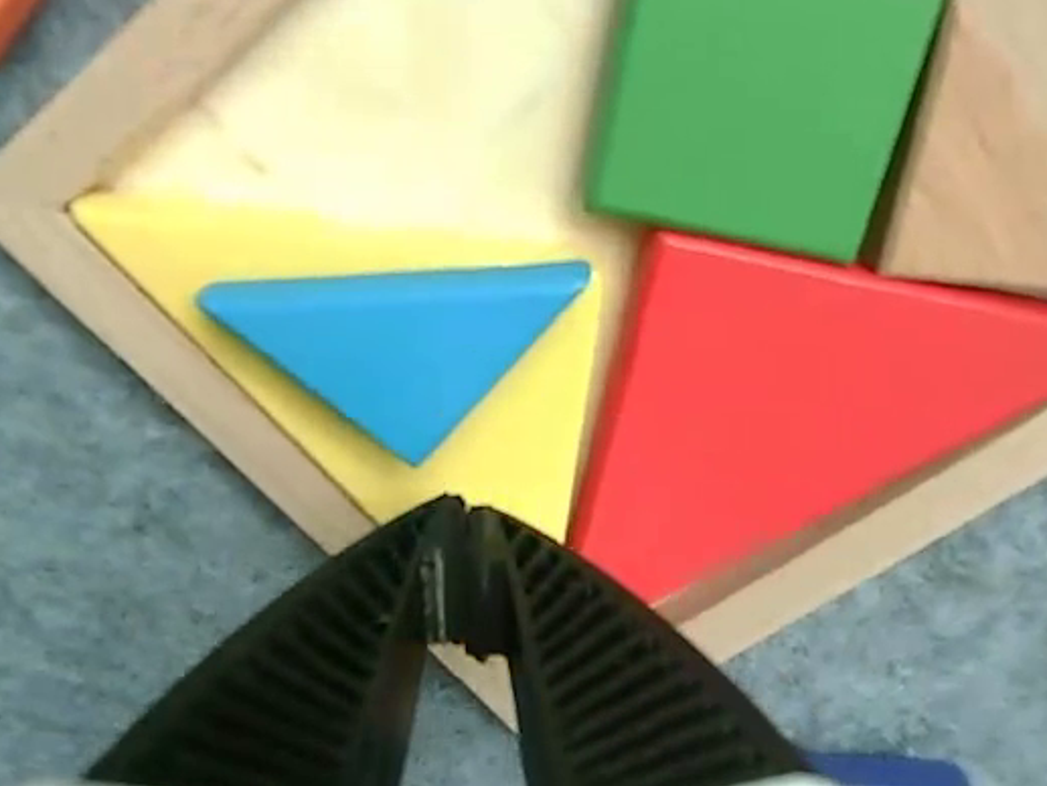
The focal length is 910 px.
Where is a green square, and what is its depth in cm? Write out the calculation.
Location: (762, 80)
Edges: (605, 55), (907, 117)
Span in the image = √((907 - 605)² + (117 - 55)²) = 308 px
True span ≈ 3.6 cm
Depth = focal length · true span / span in the image = 910 · 3.6 / 308 = 10.6 cm
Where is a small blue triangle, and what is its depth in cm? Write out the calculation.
Location: (397, 343)
Edges: (392, 274), (403, 460)
Span in the image = √((403 - 392)² + (460 - 274)²) = 186 px
True span ≈ 2.5 cm
Depth = focal length · true span / span in the image = 910 · 2.5 / 186 = 12.2 cm
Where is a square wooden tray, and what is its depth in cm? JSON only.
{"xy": [167, 49], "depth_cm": 10.8}
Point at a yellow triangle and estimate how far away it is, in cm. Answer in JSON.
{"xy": [529, 424], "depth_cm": 12.4}
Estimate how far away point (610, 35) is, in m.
0.110
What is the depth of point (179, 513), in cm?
14.1
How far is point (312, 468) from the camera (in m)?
0.128
